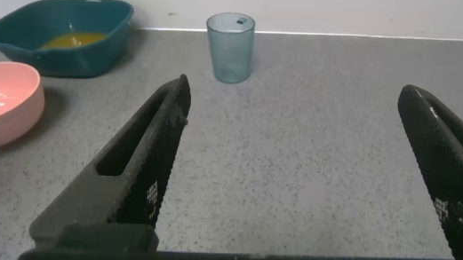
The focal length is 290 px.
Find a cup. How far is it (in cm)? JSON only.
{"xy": [231, 46], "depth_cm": 48.9}
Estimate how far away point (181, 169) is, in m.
0.39
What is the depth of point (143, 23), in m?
0.68
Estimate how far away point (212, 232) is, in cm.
32.7
